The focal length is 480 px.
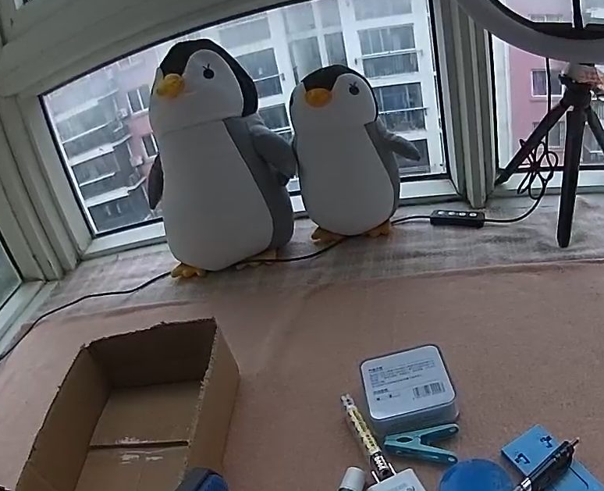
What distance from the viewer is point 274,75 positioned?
0.65 metres

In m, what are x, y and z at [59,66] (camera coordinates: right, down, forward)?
(-0.385, -0.282, 0.640)

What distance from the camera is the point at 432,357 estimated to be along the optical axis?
0.37 m

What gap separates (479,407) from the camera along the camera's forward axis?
13.29 inches

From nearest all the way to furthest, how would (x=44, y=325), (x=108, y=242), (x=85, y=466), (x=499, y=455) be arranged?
(x=499, y=455), (x=85, y=466), (x=44, y=325), (x=108, y=242)

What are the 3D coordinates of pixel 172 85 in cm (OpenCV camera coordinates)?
(-15.9, -18.9, 53.4)

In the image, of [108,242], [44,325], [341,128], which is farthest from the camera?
[108,242]

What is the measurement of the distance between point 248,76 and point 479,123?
297mm

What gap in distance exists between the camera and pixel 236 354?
0.48 meters

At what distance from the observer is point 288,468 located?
341mm

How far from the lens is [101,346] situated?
0.46m

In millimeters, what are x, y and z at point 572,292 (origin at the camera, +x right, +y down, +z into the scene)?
(265, 41, 422)

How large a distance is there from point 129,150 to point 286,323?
451 mm

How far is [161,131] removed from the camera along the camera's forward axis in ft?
1.90

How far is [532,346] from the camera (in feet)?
1.23

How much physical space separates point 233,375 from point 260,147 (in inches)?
11.29

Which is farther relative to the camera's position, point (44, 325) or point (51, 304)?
point (51, 304)

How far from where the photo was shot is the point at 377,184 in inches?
22.74

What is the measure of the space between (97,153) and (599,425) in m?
0.81

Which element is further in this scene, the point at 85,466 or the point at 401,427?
the point at 85,466

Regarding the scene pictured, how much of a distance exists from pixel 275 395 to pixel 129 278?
398 mm

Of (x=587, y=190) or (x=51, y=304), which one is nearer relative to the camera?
(x=587, y=190)

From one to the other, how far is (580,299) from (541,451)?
0.20 m
